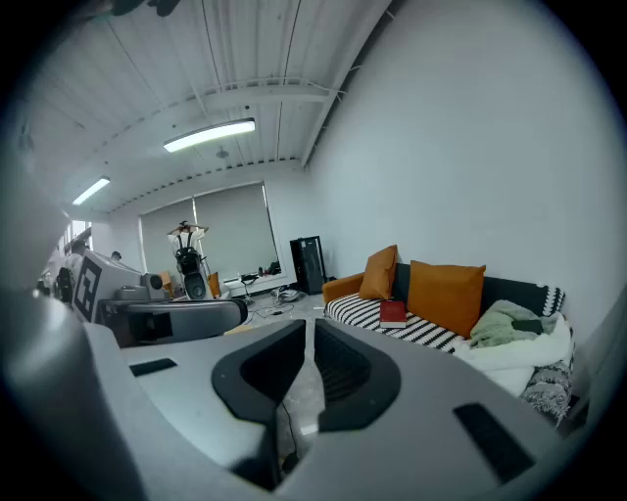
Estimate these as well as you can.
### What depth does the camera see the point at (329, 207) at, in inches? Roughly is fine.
100 in.

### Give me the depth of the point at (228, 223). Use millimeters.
3060 mm.

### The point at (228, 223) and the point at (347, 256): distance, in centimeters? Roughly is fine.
265 cm.

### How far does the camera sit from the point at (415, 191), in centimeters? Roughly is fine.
96 cm.

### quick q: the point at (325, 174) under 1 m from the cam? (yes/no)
No.

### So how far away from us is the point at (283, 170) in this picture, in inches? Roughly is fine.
123 in.

